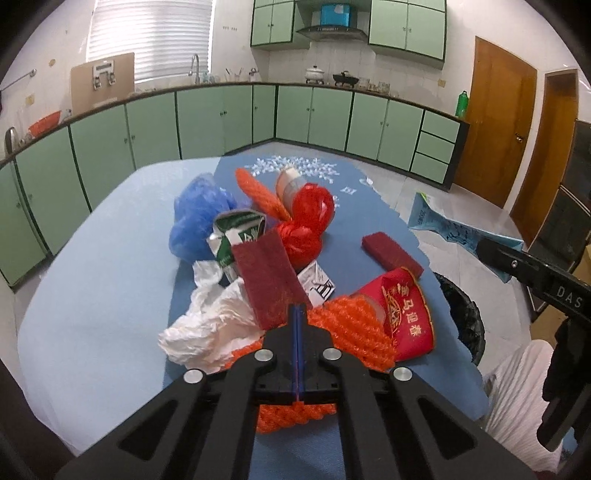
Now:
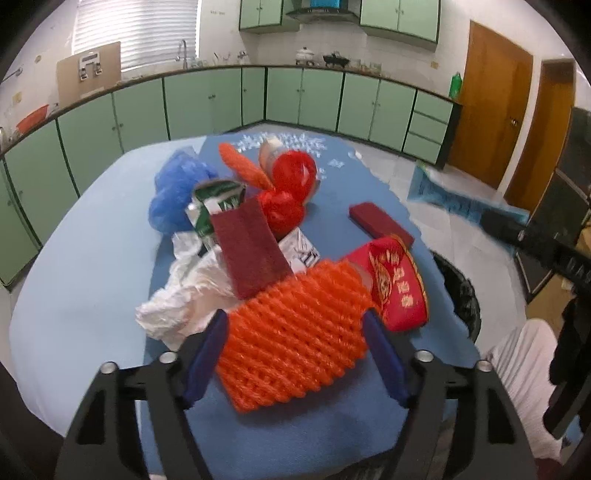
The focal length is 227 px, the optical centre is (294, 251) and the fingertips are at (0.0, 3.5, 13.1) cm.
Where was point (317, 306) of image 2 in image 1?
[335, 338]
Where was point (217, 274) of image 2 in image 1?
[240, 305]
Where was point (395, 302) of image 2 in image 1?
[404, 332]
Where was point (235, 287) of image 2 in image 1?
[257, 318]
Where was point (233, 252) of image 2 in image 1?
[255, 284]
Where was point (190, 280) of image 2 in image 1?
[213, 310]
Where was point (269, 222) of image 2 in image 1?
[288, 255]
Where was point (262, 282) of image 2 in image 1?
[283, 314]
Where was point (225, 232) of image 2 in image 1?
[247, 265]
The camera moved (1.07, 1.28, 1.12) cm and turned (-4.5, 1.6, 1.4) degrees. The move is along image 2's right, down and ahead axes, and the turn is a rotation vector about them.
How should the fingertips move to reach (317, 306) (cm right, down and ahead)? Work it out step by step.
In image 1: (335, 338)
Lens distortion: too large to triangulate
Estimated depth: about 13.4 cm
Right of the camera = (x - centre x) * depth / focal length = (317 - 294) * 13.4 / 227 = 1.4 cm
Down from the camera = (y - centre y) * depth / focal length = (306 - 251) * 13.4 / 227 = 3.2 cm
Offset = (right, down, depth) - fingertips = (1.4, 3.2, 13.4) - (0.0, 3.5, 13.1) = (1.4, -0.3, 0.3) cm
Between the fingers? yes
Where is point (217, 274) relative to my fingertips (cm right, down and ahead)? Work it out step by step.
In image 1: (240, 305)
Lens distortion: too large to triangulate
Estimated depth: about 15.7 cm
Right of the camera: about -5.6 cm
Down from the camera: about 1.7 cm
Offset = (right, down, depth) - fingertips = (-5.6, 1.7, 15.7) - (0.0, 3.5, 13.1) = (-5.6, -1.8, 2.6) cm
Between the fingers? no
